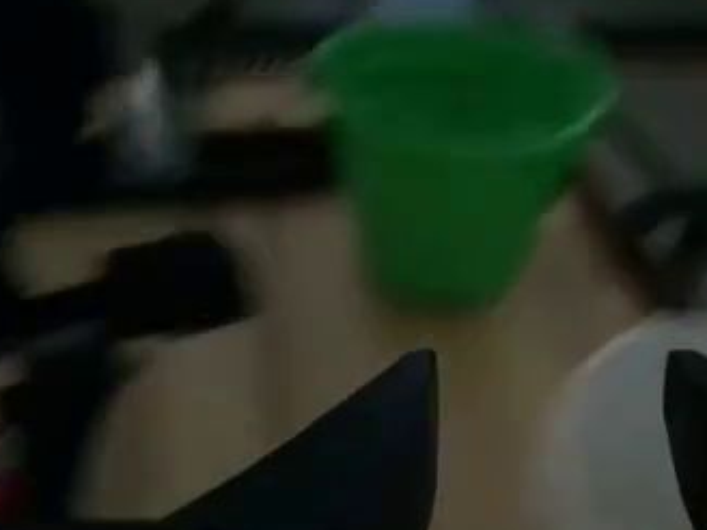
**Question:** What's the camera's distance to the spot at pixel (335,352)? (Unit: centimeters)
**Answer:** 40.4 cm

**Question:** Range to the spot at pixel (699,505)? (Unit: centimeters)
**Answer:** 8.5 cm

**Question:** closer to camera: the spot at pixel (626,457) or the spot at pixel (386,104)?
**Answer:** The spot at pixel (626,457)

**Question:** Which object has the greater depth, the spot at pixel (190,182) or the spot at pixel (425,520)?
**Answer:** The spot at pixel (190,182)

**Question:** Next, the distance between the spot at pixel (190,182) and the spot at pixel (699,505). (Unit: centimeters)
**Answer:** 45.5 cm

